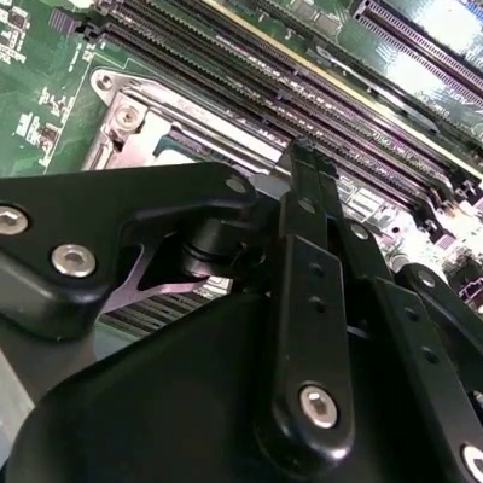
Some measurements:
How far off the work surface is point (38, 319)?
0.109 m
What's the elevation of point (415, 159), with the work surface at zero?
0.000 m
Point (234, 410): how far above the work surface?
0.119 m
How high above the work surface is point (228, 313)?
0.100 m
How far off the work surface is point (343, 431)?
0.122 m
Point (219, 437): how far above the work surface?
0.123 m
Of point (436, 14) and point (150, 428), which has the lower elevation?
point (436, 14)
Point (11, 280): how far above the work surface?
0.107 m
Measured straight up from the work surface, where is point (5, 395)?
0.116 m
